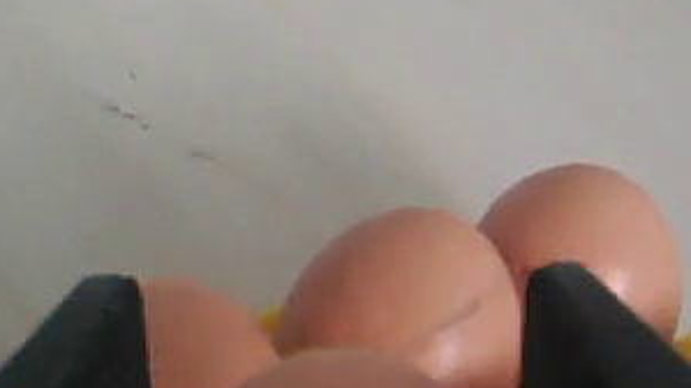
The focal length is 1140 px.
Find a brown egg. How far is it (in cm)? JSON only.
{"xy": [576, 211], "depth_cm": 21.8}
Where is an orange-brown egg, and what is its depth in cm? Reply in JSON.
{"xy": [206, 342], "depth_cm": 16.7}
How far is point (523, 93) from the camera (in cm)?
36.6
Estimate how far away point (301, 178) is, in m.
0.31
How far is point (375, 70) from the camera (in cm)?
36.1
